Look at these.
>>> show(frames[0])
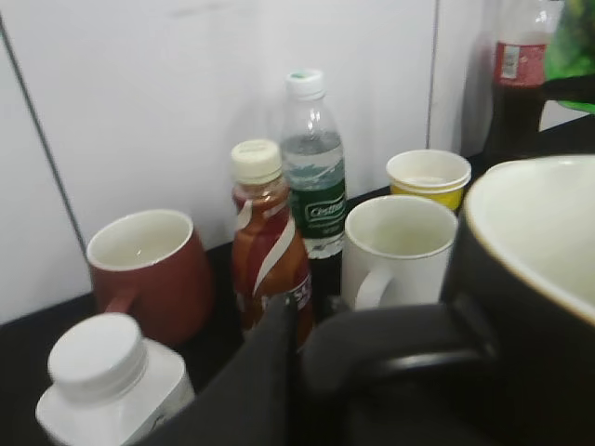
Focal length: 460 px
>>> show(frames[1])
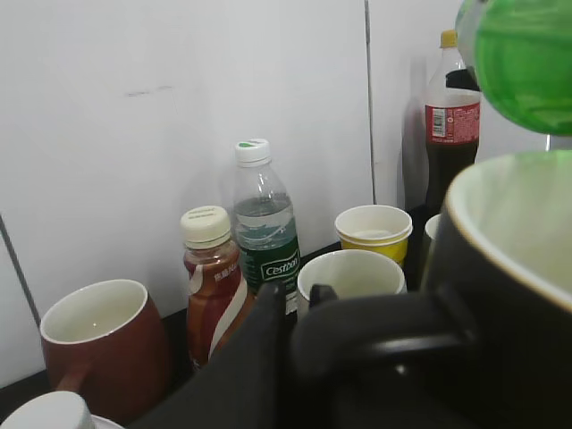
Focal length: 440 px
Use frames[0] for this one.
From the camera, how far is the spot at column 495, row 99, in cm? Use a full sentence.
The camera is separated from the spot at column 495, row 99 by 52.0 centimeters.

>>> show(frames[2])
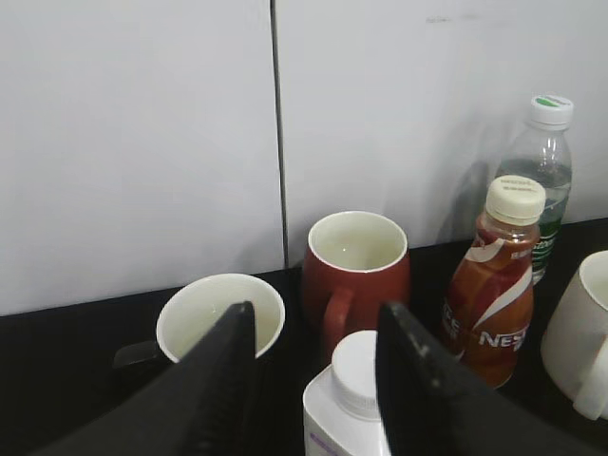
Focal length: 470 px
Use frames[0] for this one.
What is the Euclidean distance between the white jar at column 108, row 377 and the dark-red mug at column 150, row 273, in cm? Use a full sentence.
The 3D distance between the white jar at column 108, row 377 and the dark-red mug at column 150, row 273 comes to 12.3 centimeters.

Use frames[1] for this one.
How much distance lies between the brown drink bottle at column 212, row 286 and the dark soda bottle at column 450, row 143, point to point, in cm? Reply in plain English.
Straight-line distance, the brown drink bottle at column 212, row 286 to the dark soda bottle at column 450, row 143: 35.8 centimeters.

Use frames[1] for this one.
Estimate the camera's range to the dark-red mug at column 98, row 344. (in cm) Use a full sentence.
The dark-red mug at column 98, row 344 sits 29.9 centimeters from the camera.

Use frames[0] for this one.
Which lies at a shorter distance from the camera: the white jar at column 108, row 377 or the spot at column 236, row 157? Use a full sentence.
From the camera's viewpoint, the closer of the white jar at column 108, row 377 and the spot at column 236, row 157 is the white jar at column 108, row 377.

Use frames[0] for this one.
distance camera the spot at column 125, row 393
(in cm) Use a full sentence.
The estimated depth of the spot at column 125, row 393 from the camera is 20.2 centimeters.

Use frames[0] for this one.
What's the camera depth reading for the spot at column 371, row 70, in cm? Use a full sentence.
From the lens, the spot at column 371, row 70 is about 47.2 centimeters away.

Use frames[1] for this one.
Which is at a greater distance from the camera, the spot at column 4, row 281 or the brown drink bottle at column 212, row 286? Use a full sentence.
Of the spot at column 4, row 281 and the brown drink bottle at column 212, row 286, the one farther from the camera is the spot at column 4, row 281.

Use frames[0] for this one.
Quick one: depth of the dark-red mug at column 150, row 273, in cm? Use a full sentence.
Along the camera's viewing axis, the dark-red mug at column 150, row 273 is 31.4 centimeters out.

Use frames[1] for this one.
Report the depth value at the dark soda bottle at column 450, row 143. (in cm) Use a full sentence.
The camera is separated from the dark soda bottle at column 450, row 143 by 51.9 centimeters.

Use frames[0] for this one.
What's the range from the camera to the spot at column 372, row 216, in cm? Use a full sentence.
Measured from the camera, the spot at column 372, row 216 is 35.3 centimeters away.

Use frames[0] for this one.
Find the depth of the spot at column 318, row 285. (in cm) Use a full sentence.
The distance between the lens and the spot at column 318, row 285 is 39.7 centimeters.

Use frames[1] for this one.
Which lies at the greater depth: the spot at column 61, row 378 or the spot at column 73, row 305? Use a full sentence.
Comparing the spot at column 73, row 305 and the spot at column 61, row 378, the more distant object is the spot at column 73, row 305.

